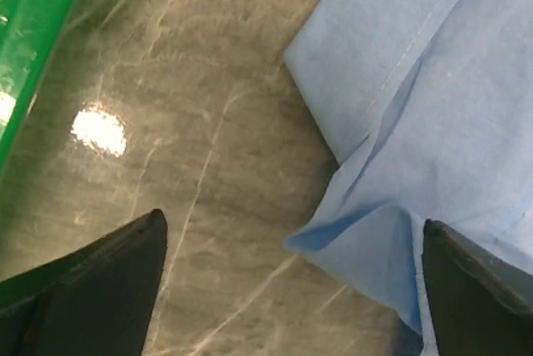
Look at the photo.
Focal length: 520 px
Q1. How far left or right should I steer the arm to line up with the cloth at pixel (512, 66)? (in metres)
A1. right: 0.088 m

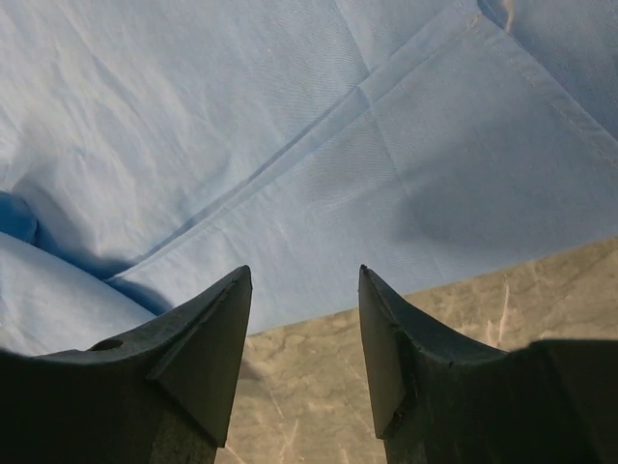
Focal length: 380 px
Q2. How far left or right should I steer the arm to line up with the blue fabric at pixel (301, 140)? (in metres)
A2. left: 0.002 m

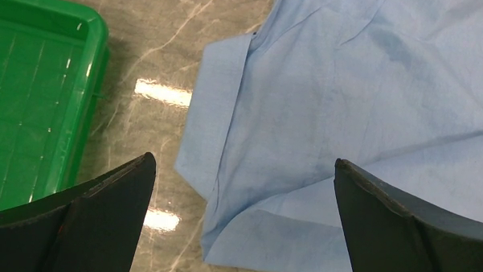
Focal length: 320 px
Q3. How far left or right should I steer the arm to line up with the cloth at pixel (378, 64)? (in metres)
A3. right: 0.133 m

